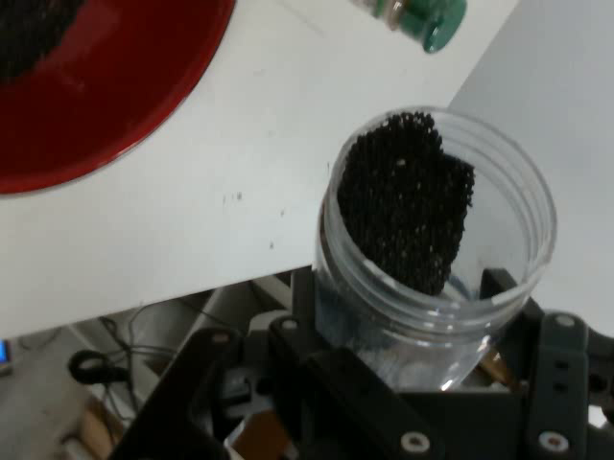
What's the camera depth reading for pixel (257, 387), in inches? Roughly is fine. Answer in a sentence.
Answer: The z-distance from the camera to pixel (257, 387) is 6 inches.
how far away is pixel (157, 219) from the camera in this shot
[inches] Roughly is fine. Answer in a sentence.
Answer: Seen from the camera, pixel (157, 219) lies at a depth of 16 inches.
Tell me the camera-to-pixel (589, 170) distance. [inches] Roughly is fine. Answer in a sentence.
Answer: The camera sees pixel (589, 170) at a depth of 31 inches.
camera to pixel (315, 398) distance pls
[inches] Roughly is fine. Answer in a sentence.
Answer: Pixel (315, 398) appears at a camera distance of 5 inches.
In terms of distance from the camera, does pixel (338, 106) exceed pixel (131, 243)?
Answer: Yes
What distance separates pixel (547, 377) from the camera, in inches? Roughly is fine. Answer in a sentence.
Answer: In this image, the depth of pixel (547, 377) is roughly 5 inches.
